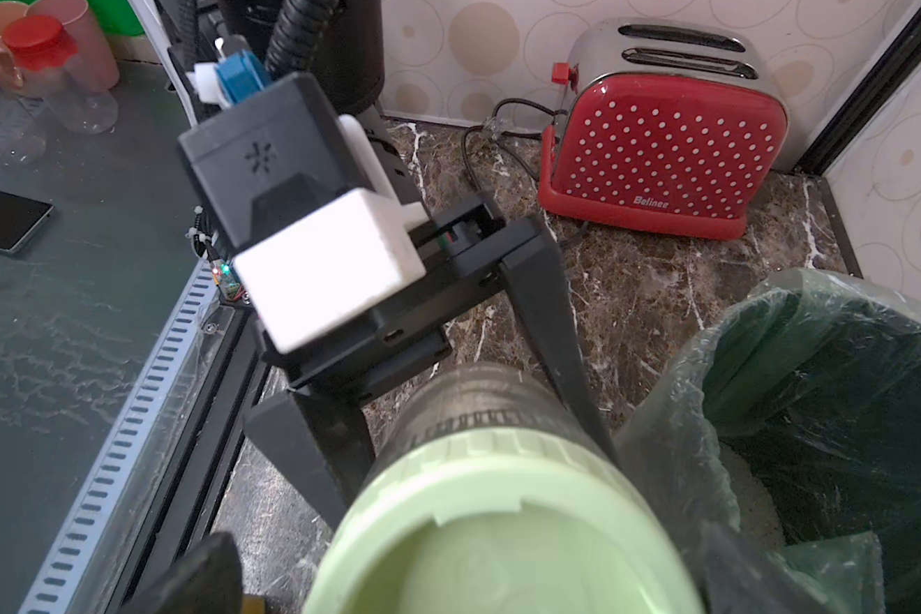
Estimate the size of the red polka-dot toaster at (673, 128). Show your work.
Actual size ≈ 24.0 cm
Edge pixels: (569, 112), (780, 146)
Size in pixels = sqrt((780 - 569)^2 + (146 - 112)^2) = 214 px
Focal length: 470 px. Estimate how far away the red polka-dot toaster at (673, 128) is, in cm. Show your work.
Depth = focal length * actual size / size in pixels = 470 * 24.0 / 214 = 52.7 cm
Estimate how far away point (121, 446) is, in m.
0.463
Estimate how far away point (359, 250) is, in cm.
9.2
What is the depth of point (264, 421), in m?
0.157
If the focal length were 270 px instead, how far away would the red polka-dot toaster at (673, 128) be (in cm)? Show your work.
Depth = focal length * actual size / size in pixels = 270 * 24.0 / 214 = 30.3 cm
